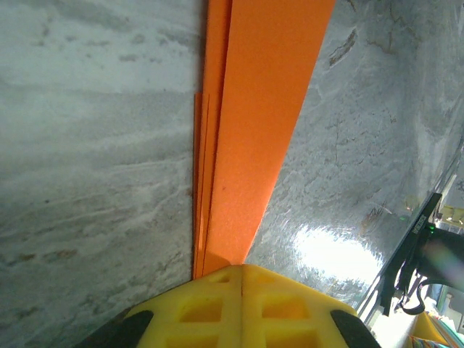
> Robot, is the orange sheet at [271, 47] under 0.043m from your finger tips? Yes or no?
no
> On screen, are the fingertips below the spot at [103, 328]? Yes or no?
no
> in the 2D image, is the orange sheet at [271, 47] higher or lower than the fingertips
higher
